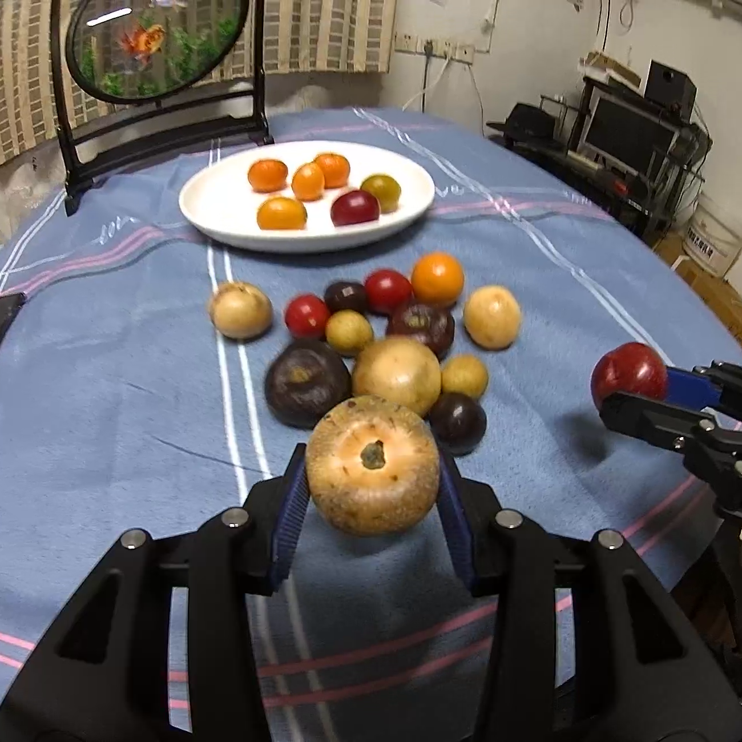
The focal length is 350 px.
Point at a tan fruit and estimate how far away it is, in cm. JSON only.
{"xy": [371, 452], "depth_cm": 10.1}
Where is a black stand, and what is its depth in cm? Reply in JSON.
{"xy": [108, 161], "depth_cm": 38.3}
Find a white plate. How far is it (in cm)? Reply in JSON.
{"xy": [220, 202], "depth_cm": 31.5}
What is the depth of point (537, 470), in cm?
16.3
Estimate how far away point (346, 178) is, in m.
0.343
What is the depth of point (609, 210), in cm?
83.0
